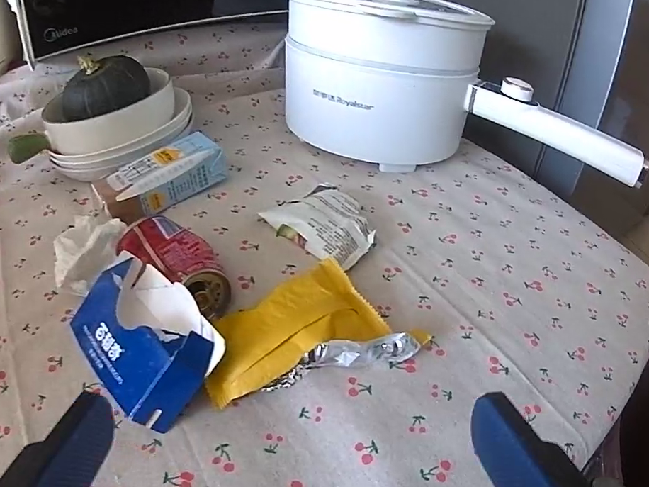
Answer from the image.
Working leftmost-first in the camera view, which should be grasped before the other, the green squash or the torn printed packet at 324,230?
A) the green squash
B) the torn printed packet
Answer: A)
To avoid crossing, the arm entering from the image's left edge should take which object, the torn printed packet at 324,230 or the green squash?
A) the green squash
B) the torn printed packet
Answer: A)
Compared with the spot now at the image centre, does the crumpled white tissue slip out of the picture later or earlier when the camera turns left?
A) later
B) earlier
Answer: A)
